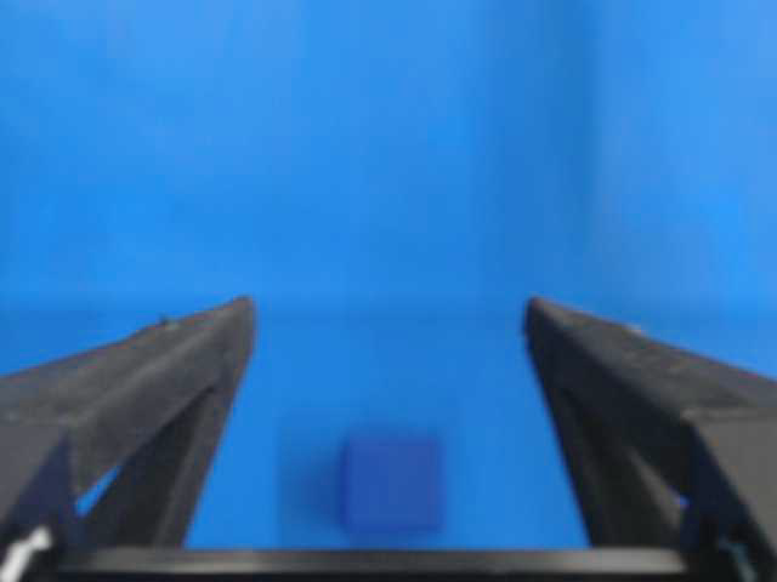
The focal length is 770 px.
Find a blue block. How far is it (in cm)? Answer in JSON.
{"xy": [392, 473], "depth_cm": 28.9}
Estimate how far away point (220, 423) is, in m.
0.149
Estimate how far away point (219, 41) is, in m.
0.401
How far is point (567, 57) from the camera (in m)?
0.406
